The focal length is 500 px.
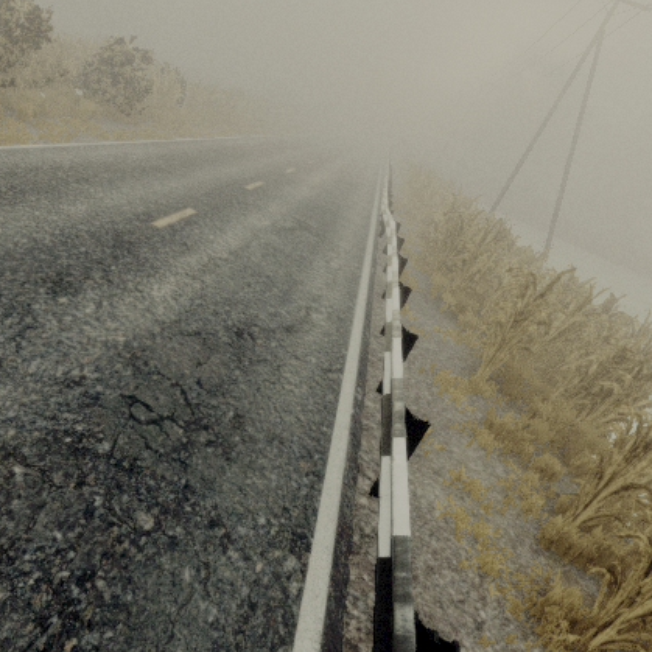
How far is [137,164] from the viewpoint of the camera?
1114cm

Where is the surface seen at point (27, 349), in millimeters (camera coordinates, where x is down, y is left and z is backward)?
(200, 2531, -3915)

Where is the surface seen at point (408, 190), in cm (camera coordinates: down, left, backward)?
(-670, -392, -2553)

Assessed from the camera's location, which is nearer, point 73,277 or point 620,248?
point 73,277

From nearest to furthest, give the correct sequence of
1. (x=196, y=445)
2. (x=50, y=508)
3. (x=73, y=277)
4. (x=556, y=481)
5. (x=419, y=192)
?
(x=50, y=508)
(x=196, y=445)
(x=73, y=277)
(x=556, y=481)
(x=419, y=192)

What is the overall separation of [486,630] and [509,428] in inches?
126

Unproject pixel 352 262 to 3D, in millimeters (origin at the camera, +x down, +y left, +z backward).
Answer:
(-1397, -515, -11161)

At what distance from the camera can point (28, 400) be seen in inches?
136

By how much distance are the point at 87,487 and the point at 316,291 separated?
5.72 meters

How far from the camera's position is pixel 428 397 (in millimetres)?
7063

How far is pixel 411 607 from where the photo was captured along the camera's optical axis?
2.44m

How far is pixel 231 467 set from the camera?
3868 mm

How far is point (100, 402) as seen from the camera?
378 centimetres

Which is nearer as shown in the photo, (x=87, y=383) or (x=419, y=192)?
(x=87, y=383)

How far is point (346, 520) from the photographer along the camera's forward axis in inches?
161

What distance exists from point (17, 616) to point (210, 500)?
4.63 feet

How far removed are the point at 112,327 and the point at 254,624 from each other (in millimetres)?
3087

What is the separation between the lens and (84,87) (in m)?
16.9

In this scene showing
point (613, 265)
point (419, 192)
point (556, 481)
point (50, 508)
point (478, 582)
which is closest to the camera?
point (50, 508)

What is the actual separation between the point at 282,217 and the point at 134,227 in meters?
5.08

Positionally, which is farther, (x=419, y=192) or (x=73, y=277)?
(x=419, y=192)

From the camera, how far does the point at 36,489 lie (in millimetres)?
2877

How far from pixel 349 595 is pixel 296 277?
18.8ft
